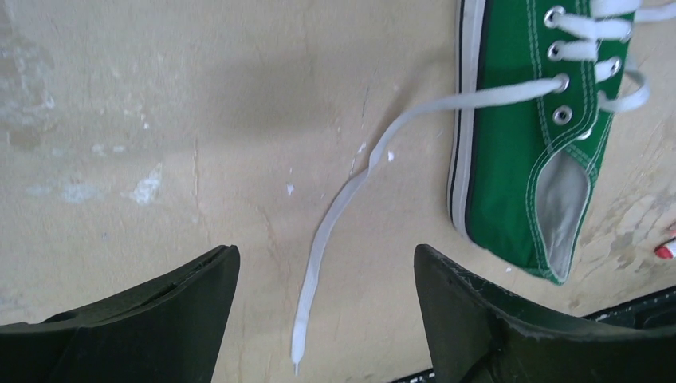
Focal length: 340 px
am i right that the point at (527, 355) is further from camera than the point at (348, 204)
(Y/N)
N
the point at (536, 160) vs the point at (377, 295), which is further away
point at (377, 295)
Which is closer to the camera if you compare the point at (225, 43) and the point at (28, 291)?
point at (225, 43)
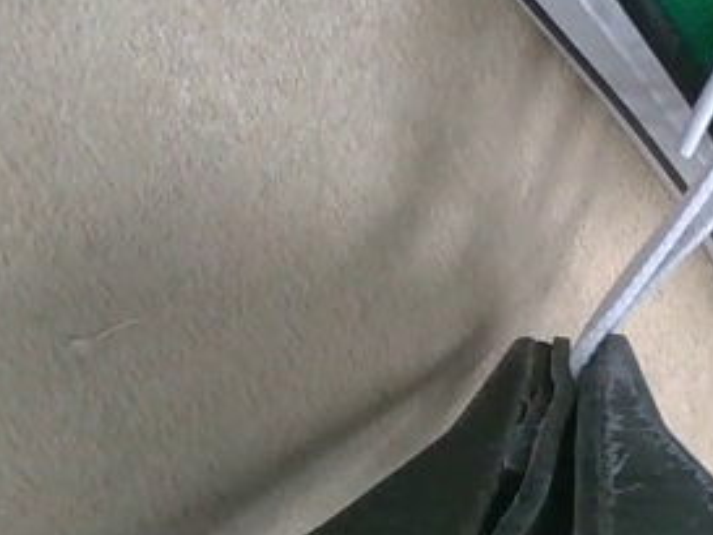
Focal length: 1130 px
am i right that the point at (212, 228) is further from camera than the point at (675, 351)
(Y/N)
N
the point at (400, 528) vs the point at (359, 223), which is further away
point at (359, 223)
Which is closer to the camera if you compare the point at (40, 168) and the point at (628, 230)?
point at (40, 168)
